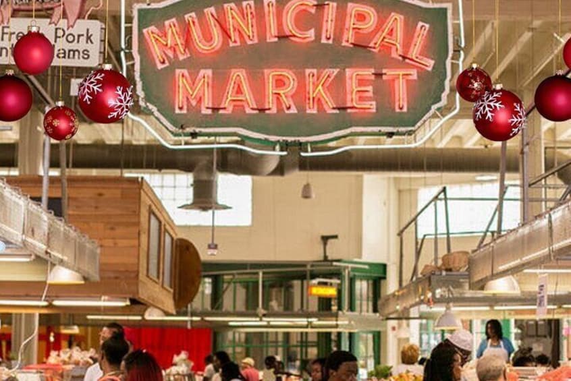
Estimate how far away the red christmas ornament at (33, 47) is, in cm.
653.9
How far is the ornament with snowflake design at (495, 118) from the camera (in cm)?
682.8
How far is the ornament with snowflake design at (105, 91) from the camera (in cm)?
692.6
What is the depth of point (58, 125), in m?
7.695
